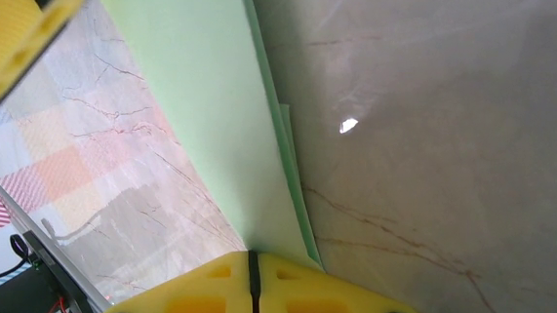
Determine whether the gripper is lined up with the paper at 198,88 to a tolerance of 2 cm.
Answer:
nope
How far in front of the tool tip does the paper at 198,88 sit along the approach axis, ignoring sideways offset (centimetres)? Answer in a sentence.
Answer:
Projected onto the approach axis, the distance from the fingertips to the paper at 198,88 comes to 0.6 cm.
